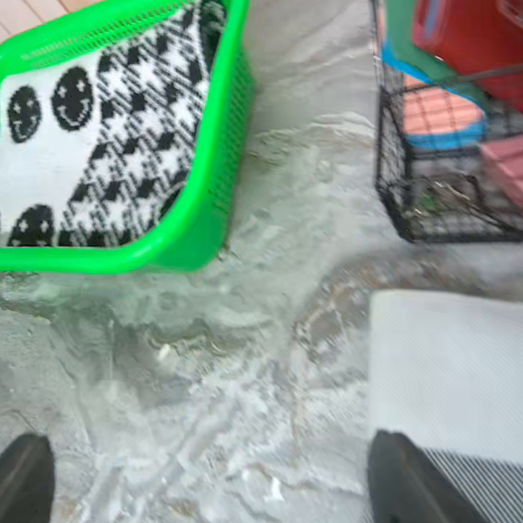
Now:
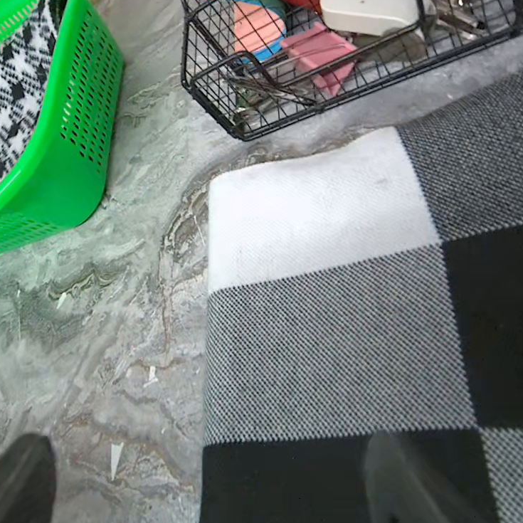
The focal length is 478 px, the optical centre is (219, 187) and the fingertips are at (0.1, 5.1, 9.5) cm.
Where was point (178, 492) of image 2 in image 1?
out of view
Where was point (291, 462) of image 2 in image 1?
out of view
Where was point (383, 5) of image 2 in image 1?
out of view
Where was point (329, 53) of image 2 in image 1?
out of view
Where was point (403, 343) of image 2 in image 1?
out of view
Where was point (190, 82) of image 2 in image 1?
[384, 179]
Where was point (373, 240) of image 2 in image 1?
out of view
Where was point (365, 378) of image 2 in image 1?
out of view
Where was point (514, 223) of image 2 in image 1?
out of view
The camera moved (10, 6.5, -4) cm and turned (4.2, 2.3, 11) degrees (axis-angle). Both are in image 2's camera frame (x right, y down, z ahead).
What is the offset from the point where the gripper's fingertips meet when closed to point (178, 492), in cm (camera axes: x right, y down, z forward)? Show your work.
Same point in image 1: out of view, so can't triangulate
Depth ≈ 26.9 cm
Right of the camera ≈ -2.3 cm
Down from the camera ≈ 16.0 cm
Offset = (right, down, depth) − fingertips = (-2.3, 16.0, 26.9) − (0.1, 5.1, 9.5) = (-2.4, 10.9, 17.4) cm
Would the fingertips close on that exact spot? no
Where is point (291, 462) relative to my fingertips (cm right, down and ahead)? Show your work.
Same point in image 1: out of view, so can't triangulate
Depth ≈ 22.2 cm
Right of the camera ≈ 3.4 cm
Down from the camera ≈ 12.0 cm
Offset = (right, down, depth) − fingertips = (3.4, 12.0, 22.2) − (0.1, 5.1, 9.5) = (3.3, 6.9, 12.7) cm
Would the fingertips close on that exact spot? no
